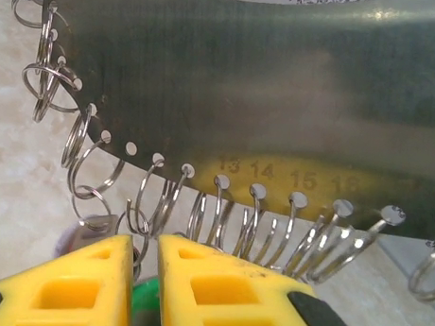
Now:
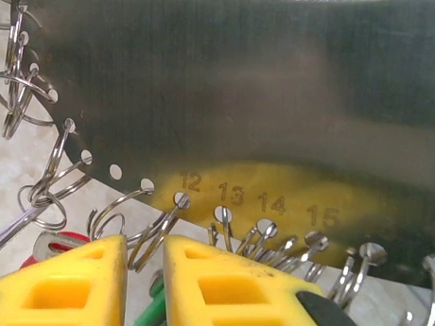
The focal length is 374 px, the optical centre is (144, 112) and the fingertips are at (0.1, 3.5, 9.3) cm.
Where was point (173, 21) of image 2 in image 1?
[183, 21]
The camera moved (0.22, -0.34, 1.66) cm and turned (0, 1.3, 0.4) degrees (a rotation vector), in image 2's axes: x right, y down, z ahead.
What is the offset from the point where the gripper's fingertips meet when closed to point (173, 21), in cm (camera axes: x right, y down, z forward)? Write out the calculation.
Same point in image 1: (183, 21)
Lens distortion: small
With the camera's turn undone = (183, 21) rotated by (0, -1.3, -0.4) degrees = (174, 21)
Shift in x = 174 - 173 = 1 px, too small to triangulate
Estimated depth ~ 9.1 cm
Right of the camera = (x - centre x) * depth / focal length = (173 - 144) * 9.1 / 374 = 0.7 cm
Down from the camera = (y - centre y) * depth / focal length = (21 - 112) * 9.1 / 374 = -2.2 cm
From the fingertips = (right, down, depth) - fingertips = (0.7, -2.2, 9.1) - (0.1, 3.5, 9.3) = (0.6, -5.7, -0.2) cm
Would closing now pinch that exact spot? no
